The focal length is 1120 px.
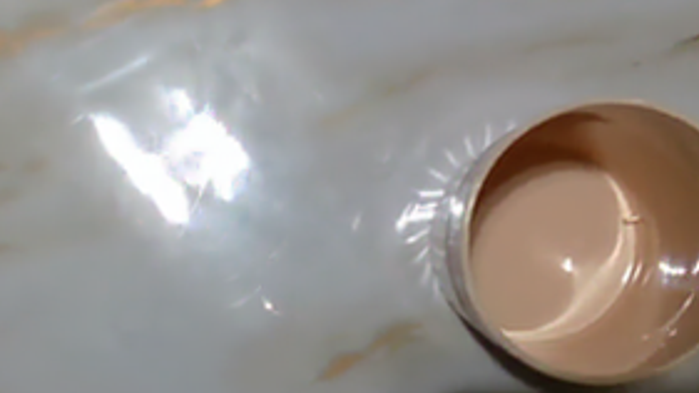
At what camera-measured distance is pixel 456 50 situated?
16.90 inches

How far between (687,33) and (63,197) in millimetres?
241

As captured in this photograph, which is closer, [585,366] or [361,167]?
[585,366]

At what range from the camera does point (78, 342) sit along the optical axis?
41.8 cm

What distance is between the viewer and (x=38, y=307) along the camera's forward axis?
0.418 m

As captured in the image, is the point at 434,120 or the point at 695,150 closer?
the point at 695,150

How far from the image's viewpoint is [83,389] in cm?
41.7

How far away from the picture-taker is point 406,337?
1.390ft

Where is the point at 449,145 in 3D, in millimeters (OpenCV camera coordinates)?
(37, -19, 428)

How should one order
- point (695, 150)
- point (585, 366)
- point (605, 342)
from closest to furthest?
1. point (695, 150)
2. point (585, 366)
3. point (605, 342)

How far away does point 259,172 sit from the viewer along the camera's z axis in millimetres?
424

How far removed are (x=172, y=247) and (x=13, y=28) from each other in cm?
10.2

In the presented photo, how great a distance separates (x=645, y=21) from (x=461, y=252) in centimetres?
15.5

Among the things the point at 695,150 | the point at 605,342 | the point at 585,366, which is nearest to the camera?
the point at 695,150

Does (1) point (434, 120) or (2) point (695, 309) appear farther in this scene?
(1) point (434, 120)

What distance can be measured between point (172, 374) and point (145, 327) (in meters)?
0.021

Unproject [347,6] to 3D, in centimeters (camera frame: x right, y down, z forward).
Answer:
(-0.1, -7.1, 42.8)

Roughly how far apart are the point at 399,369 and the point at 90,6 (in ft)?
0.588

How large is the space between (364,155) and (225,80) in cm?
5.9

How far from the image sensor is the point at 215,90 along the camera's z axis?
1.394ft

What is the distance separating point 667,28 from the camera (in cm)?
43.3

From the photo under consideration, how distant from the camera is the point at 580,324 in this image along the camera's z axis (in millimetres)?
420

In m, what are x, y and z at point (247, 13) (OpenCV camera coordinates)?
(-0.038, -0.068, 0.427)
